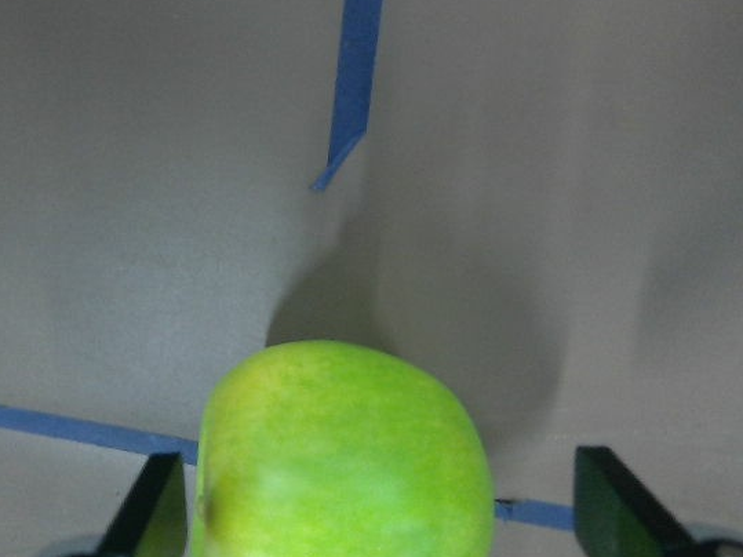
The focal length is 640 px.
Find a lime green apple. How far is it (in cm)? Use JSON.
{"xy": [342, 457], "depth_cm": 16.1}
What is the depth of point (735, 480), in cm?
19.3
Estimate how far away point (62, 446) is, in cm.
23.0
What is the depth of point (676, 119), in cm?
16.4
